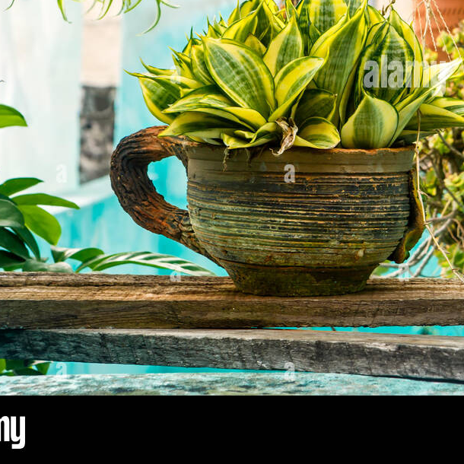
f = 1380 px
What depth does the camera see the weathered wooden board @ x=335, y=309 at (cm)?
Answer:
About 105.4cm.
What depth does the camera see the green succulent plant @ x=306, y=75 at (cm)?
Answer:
About 101.5cm.
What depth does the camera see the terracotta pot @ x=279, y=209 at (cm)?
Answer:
About 103.2cm.
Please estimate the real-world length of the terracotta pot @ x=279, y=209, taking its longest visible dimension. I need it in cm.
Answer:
About 23.4cm.
